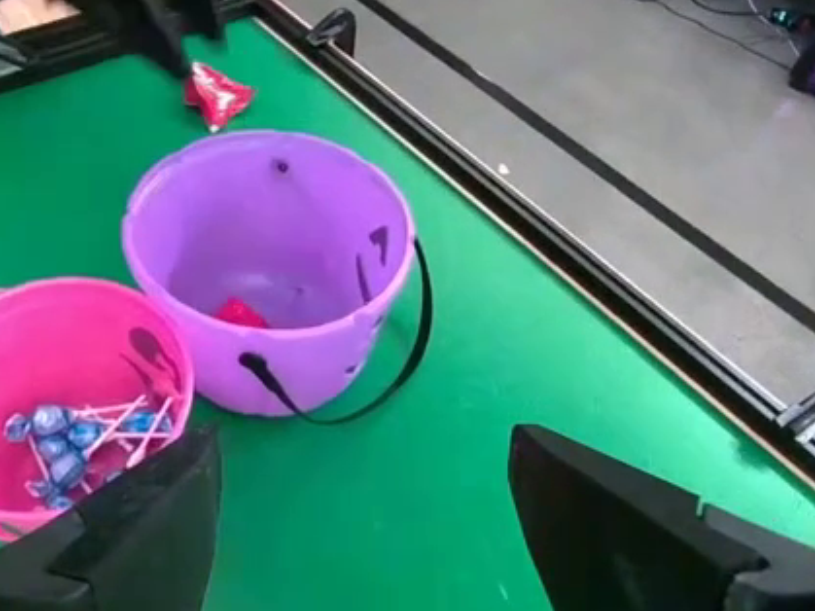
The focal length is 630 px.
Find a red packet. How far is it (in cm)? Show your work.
Position in the image: (220, 98)
Endpoints: (185, 87), (238, 113)
Apparent span = √((238 - 185)² + (113 - 87)²) = 59 px
Real span ≈ 5.8 cm
Depth = focal length × real span / apparent span = 630 × 5.8 / 59 = 61.9 cm
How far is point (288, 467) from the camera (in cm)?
43.8
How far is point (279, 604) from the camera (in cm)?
38.6
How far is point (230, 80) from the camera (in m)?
0.66
